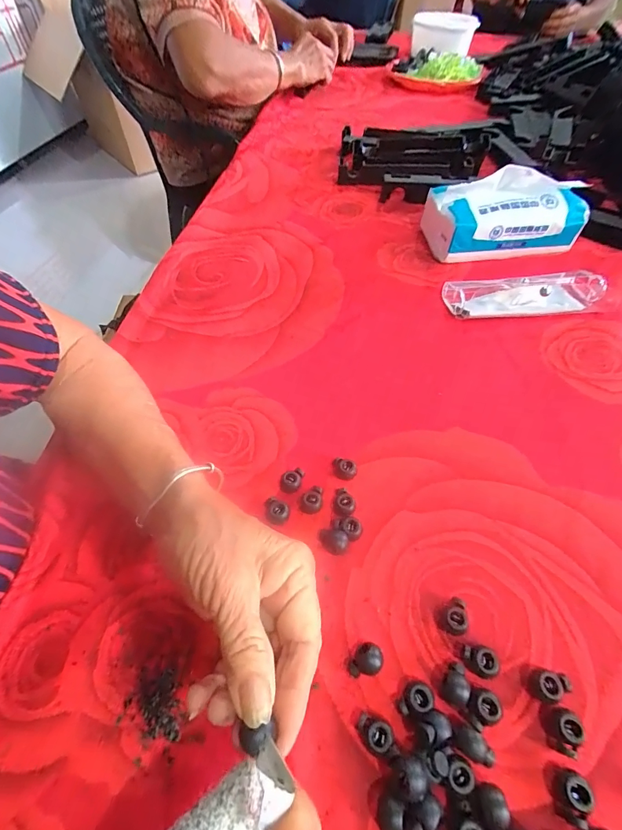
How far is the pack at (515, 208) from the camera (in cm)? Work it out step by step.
Edge pixels: (420, 221), (587, 203)
True size ≈ 19.8 cm
Size in the image = √((587 - 420)² + (221 - 203)²) = 168 px
Focal length ≈ 380 px
Distance = focal length × true size / size in the image = 380 × 19.8 / 168 = 44.8 cm
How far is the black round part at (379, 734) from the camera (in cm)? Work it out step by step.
Edge pixels: (366, 714), (383, 759)
True size ≈ 2.4 cm
Size in the image = √((383 - 366)² + (759 - 714)²) = 48 px
Distance = focal length × true size / size in the image = 380 × 2.4 / 48 = 19.0 cm
